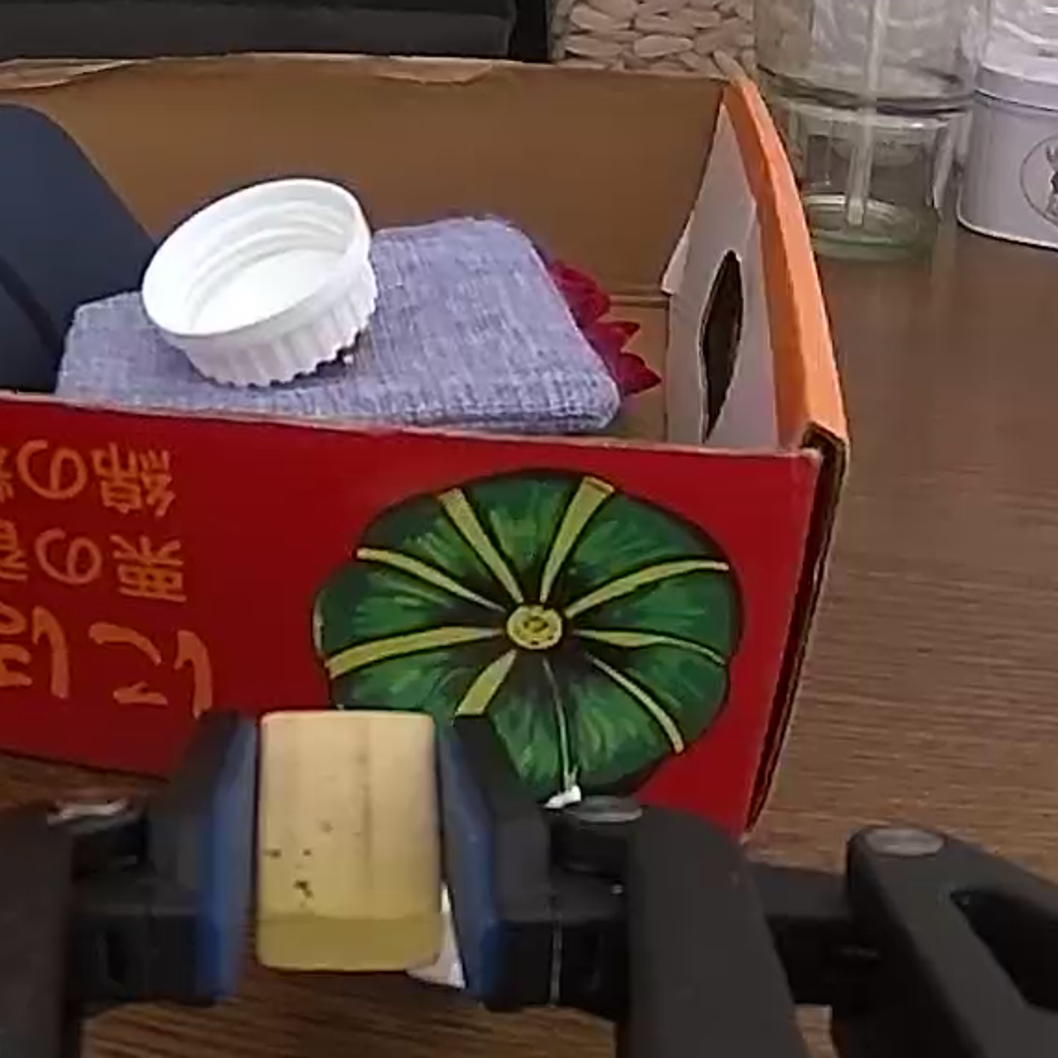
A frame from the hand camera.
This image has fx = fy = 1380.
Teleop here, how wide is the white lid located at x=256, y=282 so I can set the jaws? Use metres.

0.040 metres wide.

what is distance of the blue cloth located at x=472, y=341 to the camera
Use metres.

I'd estimate 0.253 metres.

